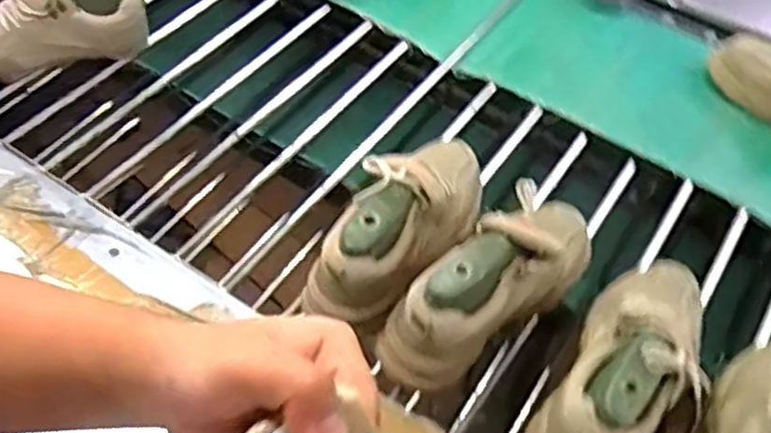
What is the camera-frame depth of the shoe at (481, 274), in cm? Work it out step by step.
Edges: (390, 382), (575, 208)
Physical size across the view ~ 25.9 cm
Apparent size = sqrt((575 - 390)**2 + (382 - 208)**2) = 254 px
Focal length ~ 730 px
Depth = focal length * physical size / apparent size = 730 * 25.9 / 254 = 74.4 cm
